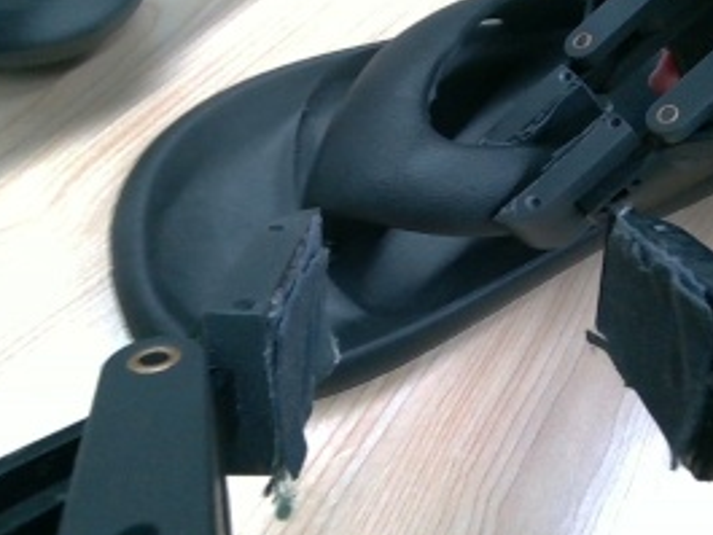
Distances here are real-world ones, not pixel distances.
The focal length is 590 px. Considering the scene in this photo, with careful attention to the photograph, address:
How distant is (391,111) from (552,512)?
0.421ft

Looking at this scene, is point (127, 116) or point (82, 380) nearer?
point (82, 380)

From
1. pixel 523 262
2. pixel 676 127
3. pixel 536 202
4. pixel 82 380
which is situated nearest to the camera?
pixel 676 127

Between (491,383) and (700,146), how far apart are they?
0.317 ft

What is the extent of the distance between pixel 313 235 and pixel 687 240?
0.060 metres

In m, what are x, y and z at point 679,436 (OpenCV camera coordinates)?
(0.046, 0.024, 0.079)

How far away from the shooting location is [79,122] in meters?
0.207

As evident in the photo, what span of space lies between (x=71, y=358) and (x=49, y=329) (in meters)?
0.011

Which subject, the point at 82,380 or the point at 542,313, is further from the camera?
the point at 542,313

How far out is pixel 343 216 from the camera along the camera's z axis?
164 millimetres

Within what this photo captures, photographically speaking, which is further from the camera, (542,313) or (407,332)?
(542,313)

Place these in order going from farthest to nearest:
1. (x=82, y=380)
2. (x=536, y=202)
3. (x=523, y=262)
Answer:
(x=523, y=262) → (x=82, y=380) → (x=536, y=202)

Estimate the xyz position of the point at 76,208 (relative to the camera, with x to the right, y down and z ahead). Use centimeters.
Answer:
(-8.9, -1.9, 19.4)

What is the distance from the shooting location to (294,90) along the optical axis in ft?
0.677

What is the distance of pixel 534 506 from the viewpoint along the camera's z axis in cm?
17.4

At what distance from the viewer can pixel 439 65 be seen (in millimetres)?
163

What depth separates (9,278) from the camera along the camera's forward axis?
0.180 metres

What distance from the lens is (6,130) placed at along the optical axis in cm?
20.1

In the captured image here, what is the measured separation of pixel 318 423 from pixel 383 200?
0.070m

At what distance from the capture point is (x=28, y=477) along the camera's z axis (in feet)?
0.229

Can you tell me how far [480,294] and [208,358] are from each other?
0.127 m

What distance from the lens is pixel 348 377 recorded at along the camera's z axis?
174 mm

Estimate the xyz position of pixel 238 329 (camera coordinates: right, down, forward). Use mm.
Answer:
(-15, 8, 75)
